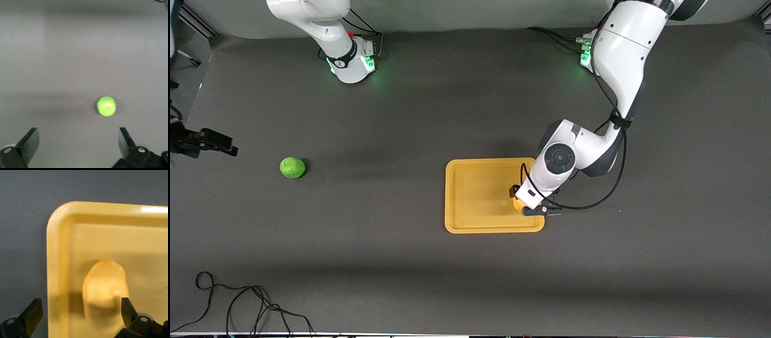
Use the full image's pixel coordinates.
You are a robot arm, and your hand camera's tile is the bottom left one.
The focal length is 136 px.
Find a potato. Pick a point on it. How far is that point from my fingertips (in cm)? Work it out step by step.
Where the fingertips would meet: at (82, 306), depth ≈ 16.4 cm
Potato: at (104, 292), depth ≈ 16.5 cm
Ahead = object depth − fingertip depth = 16.5 − 16.4 = 0.1 cm
Right of the fingertips ≈ 2.7 cm
Down from the fingertips ≈ -1.7 cm
Straight-line distance = √(ahead² + right² + down²) = √(0.1² + 2.7² + (-1.7)²) = 3.2 cm
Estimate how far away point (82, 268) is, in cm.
20.2
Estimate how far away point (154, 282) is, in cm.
21.4
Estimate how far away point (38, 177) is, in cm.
18.4
